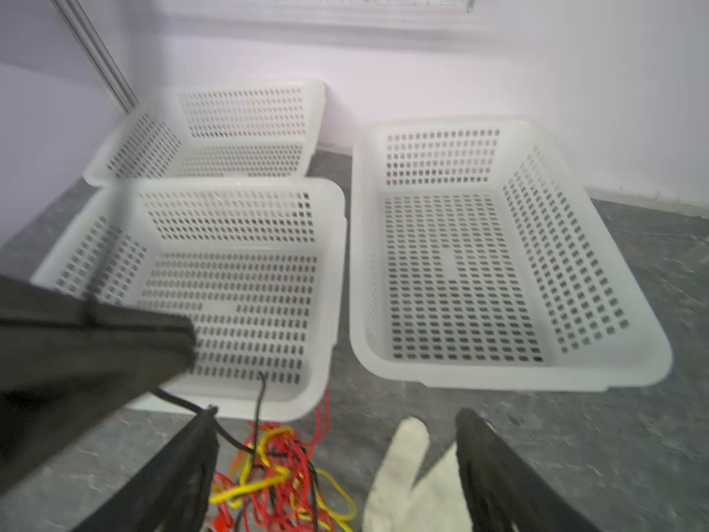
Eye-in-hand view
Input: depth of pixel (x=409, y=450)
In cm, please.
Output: Roughly 31.6 cm
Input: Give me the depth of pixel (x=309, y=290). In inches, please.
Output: Roughly 16.4 in
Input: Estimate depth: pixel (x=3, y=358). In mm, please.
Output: Roughly 72 mm
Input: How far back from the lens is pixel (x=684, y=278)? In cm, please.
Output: Roughly 41.3 cm
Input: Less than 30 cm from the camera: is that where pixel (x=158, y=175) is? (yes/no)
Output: No
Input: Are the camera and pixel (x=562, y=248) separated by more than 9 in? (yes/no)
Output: Yes
